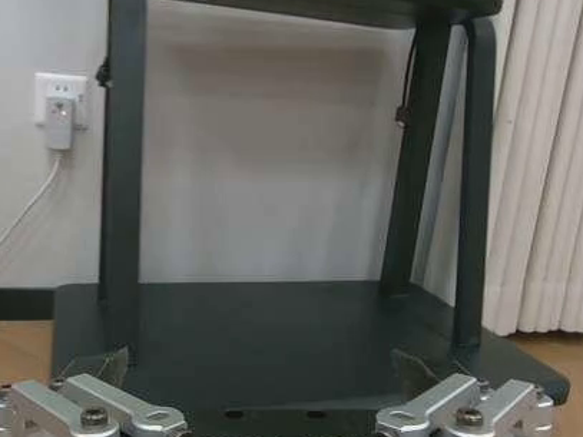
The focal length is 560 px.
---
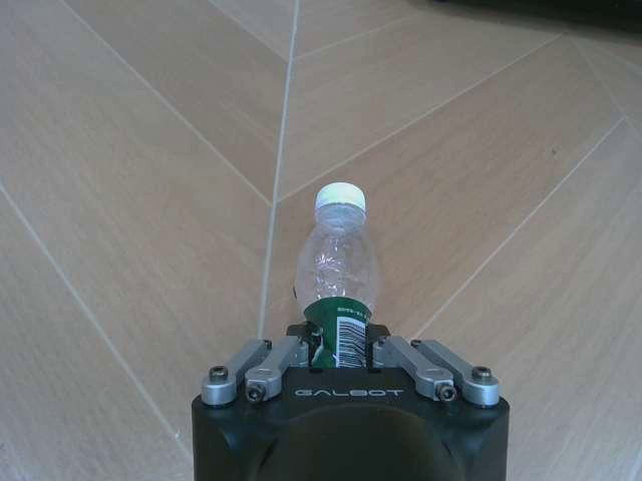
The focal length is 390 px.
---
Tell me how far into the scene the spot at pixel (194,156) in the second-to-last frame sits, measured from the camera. Maybe 101.3 cm.
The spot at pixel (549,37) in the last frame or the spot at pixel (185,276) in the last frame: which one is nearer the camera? Pretty sure it's the spot at pixel (185,276) in the last frame.
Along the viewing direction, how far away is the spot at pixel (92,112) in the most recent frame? Its depth is about 32.2 cm.
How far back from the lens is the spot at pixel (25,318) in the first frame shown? That's 96.6 cm.
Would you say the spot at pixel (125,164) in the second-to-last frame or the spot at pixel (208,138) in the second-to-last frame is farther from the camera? Probably the spot at pixel (208,138) in the second-to-last frame.
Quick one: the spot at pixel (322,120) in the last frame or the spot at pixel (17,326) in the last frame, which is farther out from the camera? The spot at pixel (322,120) in the last frame, by depth.
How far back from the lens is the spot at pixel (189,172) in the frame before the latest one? About 101.6 cm from the camera.
